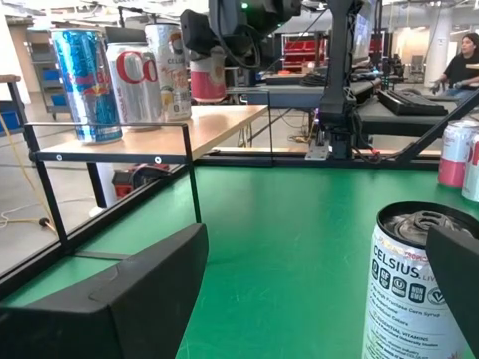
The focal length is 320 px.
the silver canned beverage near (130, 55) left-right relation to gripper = left
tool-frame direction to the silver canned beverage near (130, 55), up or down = up
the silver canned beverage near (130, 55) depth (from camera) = 43.7 centimeters
